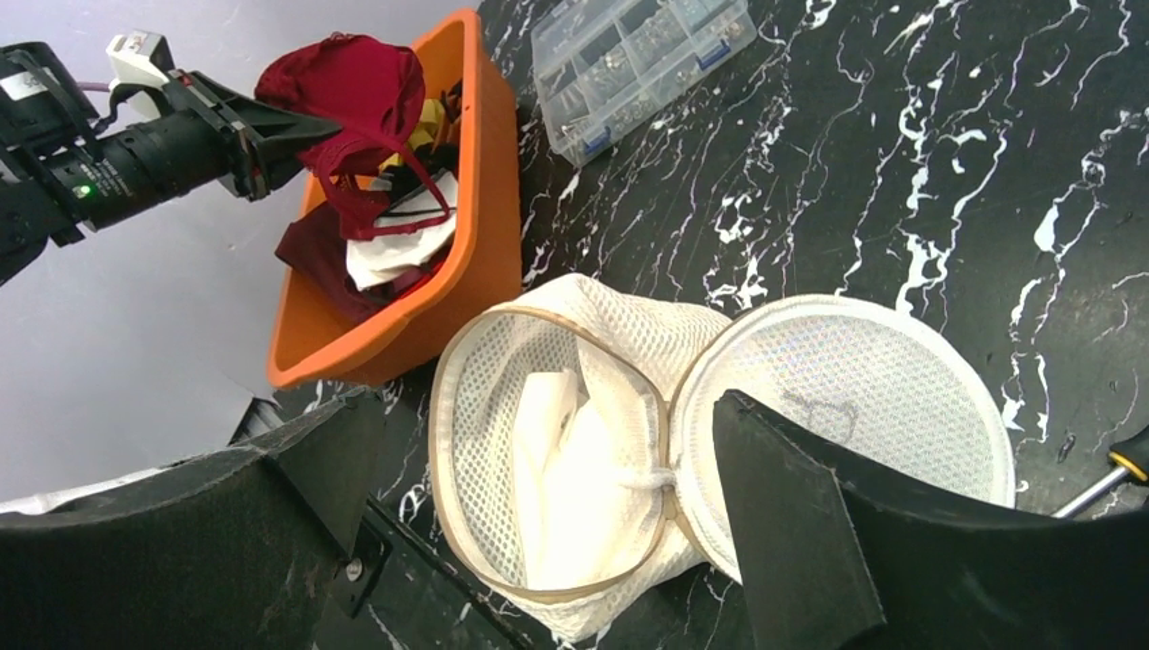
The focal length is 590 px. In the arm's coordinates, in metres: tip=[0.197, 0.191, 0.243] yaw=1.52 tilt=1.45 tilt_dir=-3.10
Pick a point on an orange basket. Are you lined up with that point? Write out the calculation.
Orange basket: at (352, 351)
Where the gripper would land if lowered vertically: (831, 541)
Gap right in the picture ≈ -0.303 m
Gap up in the picture ≈ 0.171 m
Picture right, in the arm's axes = (cos(yaw), sin(yaw)) = (cos(1.52), sin(1.52)) = (0.051, 0.999)
Picture up, in the arm's axes = (-sin(yaw), cos(yaw)) = (-0.999, 0.051)
Move = gap right * picture right + gap up * picture up = -0.303 * (0.051, 0.999) + 0.171 * (-0.999, 0.051) = (-0.186, -0.294) m
New position = tip + move = (0.197, 0.191) + (-0.186, -0.294) = (0.011, -0.103) m
Length of the move = sqrt((-0.186)^2 + (-0.294)^2) = 0.348 m
Lined up (within 0.02 m)? 0.348 >= 0.02, so no
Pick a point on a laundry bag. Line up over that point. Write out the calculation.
Laundry bag: at (592, 511)
Where the gripper would land if lowered vertically: (831, 541)
Gap right in the picture ≈ -0.090 m
Gap up in the picture ≈ 0.014 m
Picture right, in the arm's axes = (cos(yaw), sin(yaw)) = (cos(1.52), sin(1.52)) = (0.051, 0.999)
Picture up, in the arm's axes = (-sin(yaw), cos(yaw)) = (-0.999, 0.051)
Move = gap right * picture right + gap up * picture up = -0.090 * (0.051, 0.999) + 0.014 * (-0.999, 0.051) = (-0.019, -0.089) m
New position = tip + move = (0.197, 0.191) + (-0.019, -0.089) = (0.178, 0.102) m
Length of the move = sqrt((-0.019)^2 + (-0.089)^2) = 0.091 m
Lined up before the move (within 0.02 m)? 0.091 >= 0.02, so no
